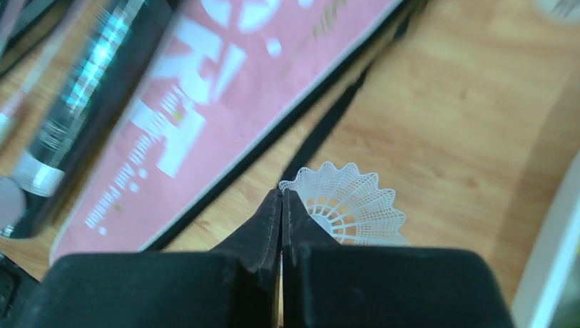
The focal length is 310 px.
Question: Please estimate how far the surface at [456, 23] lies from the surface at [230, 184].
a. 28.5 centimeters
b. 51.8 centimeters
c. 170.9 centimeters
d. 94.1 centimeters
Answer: a

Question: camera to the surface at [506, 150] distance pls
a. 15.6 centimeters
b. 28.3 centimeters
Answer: b

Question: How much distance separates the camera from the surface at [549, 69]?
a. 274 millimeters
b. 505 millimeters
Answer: a

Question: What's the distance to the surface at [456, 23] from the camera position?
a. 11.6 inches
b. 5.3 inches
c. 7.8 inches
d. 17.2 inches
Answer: a

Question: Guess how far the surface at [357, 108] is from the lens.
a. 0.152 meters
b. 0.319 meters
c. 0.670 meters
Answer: b

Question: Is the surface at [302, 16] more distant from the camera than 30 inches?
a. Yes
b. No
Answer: b

